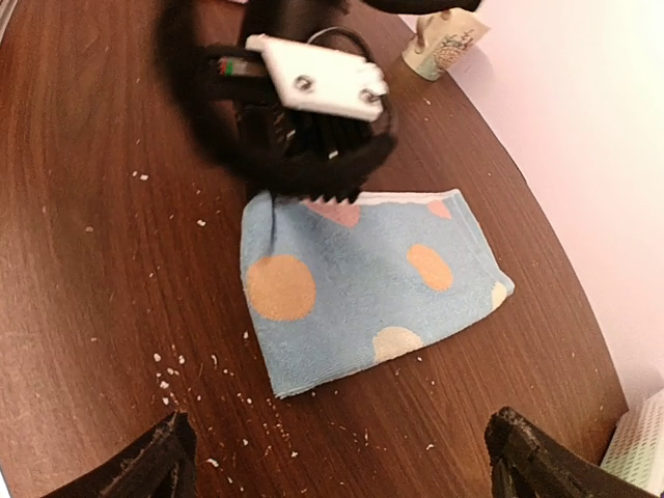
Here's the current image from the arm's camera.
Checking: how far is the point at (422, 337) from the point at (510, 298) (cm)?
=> 16 centimeters
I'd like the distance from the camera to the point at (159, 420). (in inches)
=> 6 inches
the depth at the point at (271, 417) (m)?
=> 0.18 meters
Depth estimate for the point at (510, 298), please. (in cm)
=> 35 centimeters
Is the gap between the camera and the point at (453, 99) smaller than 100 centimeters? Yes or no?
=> Yes
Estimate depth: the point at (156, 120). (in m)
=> 0.23 meters
